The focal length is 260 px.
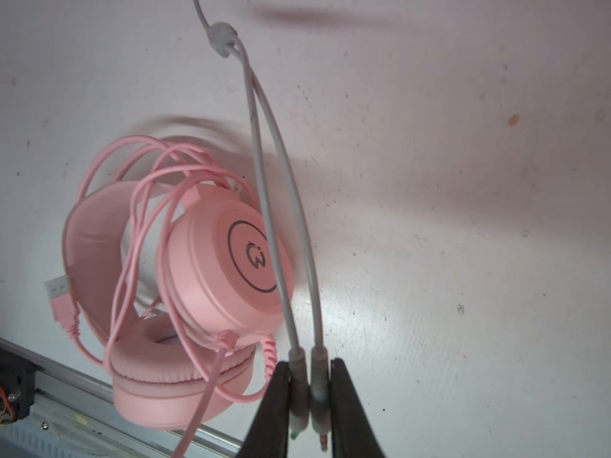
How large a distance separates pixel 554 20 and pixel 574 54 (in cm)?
2.5

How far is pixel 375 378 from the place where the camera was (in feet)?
0.738

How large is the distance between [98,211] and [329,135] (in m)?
0.216

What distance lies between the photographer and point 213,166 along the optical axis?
193 mm

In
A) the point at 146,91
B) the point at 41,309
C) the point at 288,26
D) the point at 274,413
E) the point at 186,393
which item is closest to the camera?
the point at 274,413

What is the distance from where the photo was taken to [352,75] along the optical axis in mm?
203

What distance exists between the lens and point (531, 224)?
18.4 centimetres

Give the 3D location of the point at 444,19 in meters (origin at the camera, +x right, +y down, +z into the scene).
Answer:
(0.101, -0.143, 0.184)

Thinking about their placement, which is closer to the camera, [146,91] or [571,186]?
[571,186]

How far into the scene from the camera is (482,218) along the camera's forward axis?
0.628 ft

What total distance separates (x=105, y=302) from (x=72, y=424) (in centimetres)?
20.4

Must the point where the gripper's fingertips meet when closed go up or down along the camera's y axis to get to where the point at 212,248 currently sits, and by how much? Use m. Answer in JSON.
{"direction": "up", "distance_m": 0.039}

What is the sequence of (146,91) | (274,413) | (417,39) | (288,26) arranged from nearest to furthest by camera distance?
(274,413) < (417,39) < (288,26) < (146,91)

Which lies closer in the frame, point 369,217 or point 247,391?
point 369,217

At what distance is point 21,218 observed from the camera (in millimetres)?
306

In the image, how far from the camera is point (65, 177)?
28.4cm

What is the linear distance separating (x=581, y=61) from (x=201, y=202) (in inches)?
10.59

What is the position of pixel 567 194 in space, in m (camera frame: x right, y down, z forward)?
(0.185, -0.023, 0.177)

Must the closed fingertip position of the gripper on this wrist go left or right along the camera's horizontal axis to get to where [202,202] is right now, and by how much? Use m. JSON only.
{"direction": "left", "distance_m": 0.069}

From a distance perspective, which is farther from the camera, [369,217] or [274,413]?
[369,217]

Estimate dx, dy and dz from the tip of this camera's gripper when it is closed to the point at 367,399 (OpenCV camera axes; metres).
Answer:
(0.054, 0.093, 0.134)

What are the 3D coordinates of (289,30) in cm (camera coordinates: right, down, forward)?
(-1.3, -15.3, 21.1)

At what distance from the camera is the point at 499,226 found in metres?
0.189

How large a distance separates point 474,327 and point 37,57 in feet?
1.596

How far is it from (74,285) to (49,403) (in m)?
0.221

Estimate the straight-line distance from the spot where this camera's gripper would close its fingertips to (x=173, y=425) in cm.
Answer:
12.7

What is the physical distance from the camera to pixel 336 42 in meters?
0.203
